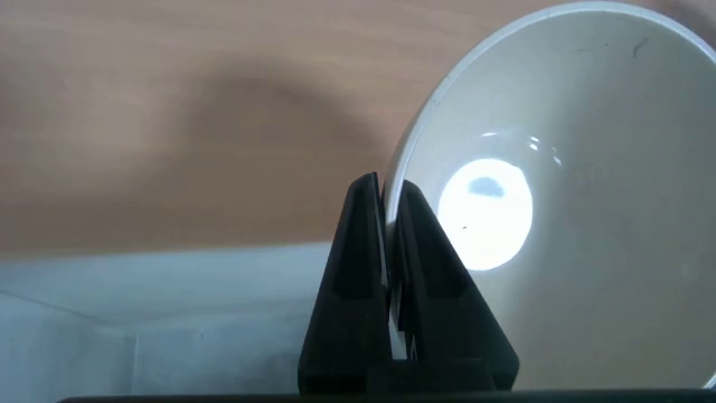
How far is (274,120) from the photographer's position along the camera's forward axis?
0.219 meters

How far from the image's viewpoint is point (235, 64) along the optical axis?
22.8 centimetres

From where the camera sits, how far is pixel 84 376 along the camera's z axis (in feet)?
1.845

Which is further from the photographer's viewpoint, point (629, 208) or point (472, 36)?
point (472, 36)

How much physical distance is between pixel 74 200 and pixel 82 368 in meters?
0.546

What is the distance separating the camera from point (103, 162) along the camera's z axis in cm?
17.5

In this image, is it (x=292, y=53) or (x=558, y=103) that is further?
(x=292, y=53)

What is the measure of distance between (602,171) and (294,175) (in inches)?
5.87

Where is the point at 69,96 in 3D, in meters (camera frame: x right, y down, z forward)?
(-0.147, -0.056, 0.184)

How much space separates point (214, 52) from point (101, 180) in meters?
0.105

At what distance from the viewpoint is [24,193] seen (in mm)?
159

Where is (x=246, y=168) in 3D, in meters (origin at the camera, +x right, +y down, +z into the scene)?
(-0.061, -0.020, 0.199)

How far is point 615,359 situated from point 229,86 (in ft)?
0.759

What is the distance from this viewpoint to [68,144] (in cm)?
17.4

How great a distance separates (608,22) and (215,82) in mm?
195

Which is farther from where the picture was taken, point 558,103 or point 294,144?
point 294,144

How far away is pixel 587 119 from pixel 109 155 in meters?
0.218

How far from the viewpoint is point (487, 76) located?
4.92 inches

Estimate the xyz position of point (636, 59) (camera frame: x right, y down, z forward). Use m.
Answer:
(0.096, -0.050, 0.124)

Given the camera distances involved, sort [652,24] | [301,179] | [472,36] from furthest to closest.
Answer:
1. [472,36]
2. [301,179]
3. [652,24]

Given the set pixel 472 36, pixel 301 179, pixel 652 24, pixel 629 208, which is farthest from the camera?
pixel 472 36

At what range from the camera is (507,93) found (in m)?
0.136

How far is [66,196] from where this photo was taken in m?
0.164
